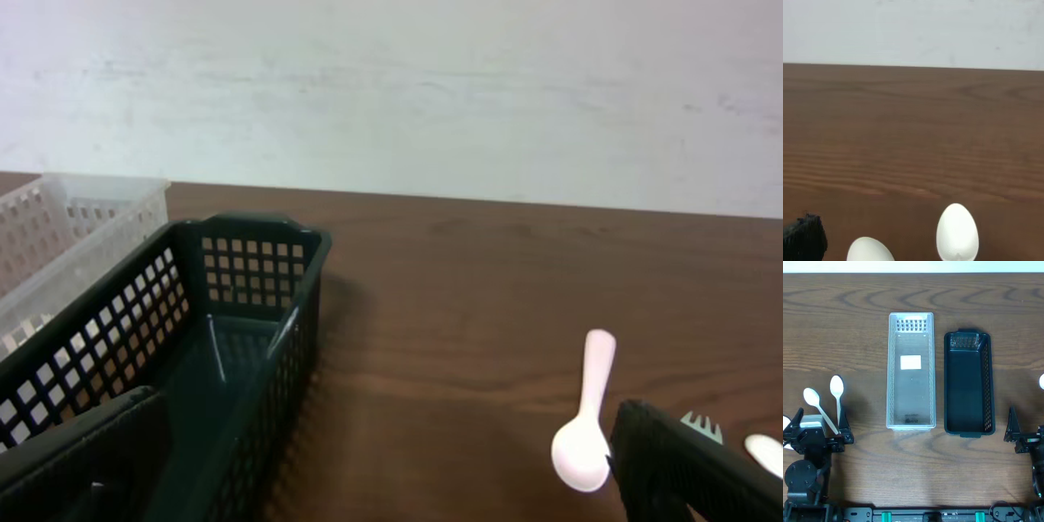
**Question:** Could you estimate how far the point at (987, 141) is from the camera? (in centimetres)
**Answer:** 39.3 cm

**Question:** From this vantage point, how far off is the point at (877, 150)? (in centimetres)
**Answer:** 39.6 cm

**Question:** what depth is the point at (805, 43) at
(in centimetres)
**Answer:** 63.5 cm

**Question:** For this image, determine the depth of the point at (1027, 108). (in centimetres)
**Answer:** 45.5 cm

**Question:** What distance is the point at (967, 28) from the camera at? (in centimetres)
**Answer:** 53.5 cm

**Question:** How far off is the point at (969, 102) from whoever took this picture? (in centimetres)
**Answer:** 48.2 cm

**Question:** Quick check: how far is the point at (967, 28) from the point at (987, 141)? (in centimetres)
**Answer:** 24.6 cm

**Question:** Work out how far the point at (905, 221) is from the camera's viewpoint. (in centimetres)
**Answer:** 29.9 cm

